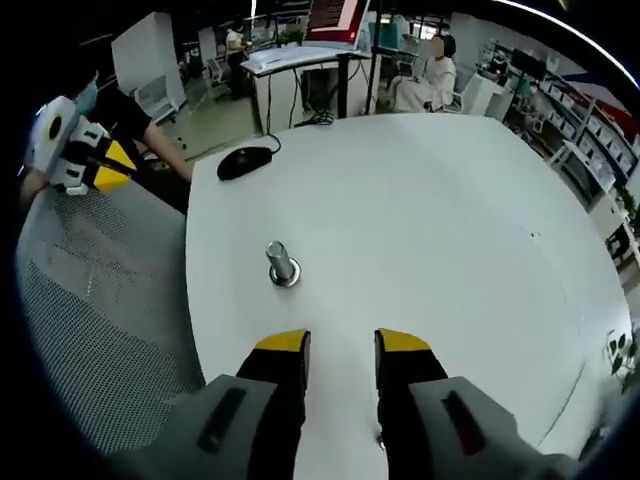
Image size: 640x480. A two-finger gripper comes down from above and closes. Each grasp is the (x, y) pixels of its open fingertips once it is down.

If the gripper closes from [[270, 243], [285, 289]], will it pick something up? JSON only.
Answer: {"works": true}

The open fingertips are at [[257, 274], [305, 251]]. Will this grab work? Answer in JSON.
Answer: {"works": true}

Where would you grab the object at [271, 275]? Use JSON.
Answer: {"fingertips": [[263, 267], [296, 251]]}

